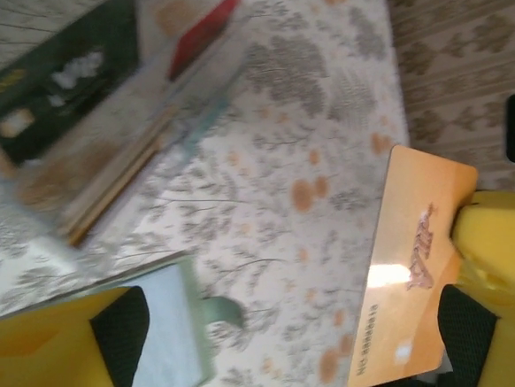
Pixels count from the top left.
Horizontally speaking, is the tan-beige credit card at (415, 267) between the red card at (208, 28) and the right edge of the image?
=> yes
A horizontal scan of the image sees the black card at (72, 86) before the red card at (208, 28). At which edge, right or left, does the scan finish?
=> right
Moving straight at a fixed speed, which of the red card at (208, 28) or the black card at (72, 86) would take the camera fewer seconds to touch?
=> the black card
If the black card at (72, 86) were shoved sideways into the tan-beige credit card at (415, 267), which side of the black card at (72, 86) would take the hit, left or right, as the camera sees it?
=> right
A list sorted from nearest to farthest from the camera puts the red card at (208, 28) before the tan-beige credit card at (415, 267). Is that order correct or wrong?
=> wrong
